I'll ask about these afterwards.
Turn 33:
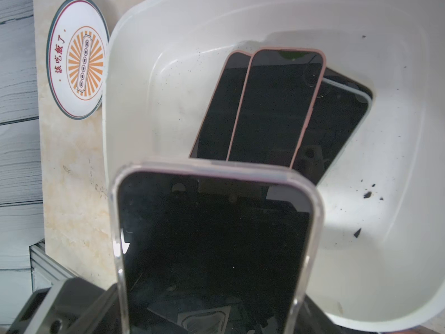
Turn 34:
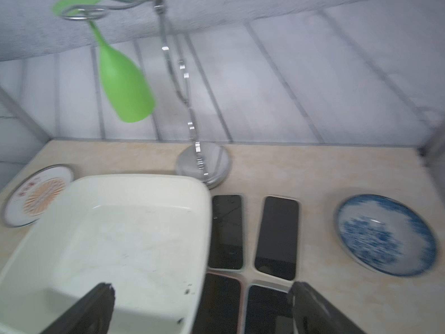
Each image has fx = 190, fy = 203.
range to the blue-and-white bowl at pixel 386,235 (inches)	12.2
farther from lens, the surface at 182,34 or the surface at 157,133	surface at 157,133
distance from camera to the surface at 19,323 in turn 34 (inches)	9.1
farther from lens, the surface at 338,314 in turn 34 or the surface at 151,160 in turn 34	surface at 151,160 in turn 34
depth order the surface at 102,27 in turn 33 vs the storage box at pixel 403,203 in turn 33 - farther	surface at 102,27 in turn 33
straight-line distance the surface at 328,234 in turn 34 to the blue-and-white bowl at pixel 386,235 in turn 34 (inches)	2.9
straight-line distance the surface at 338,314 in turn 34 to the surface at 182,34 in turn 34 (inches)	17.5
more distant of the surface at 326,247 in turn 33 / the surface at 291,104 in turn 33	surface at 326,247 in turn 33
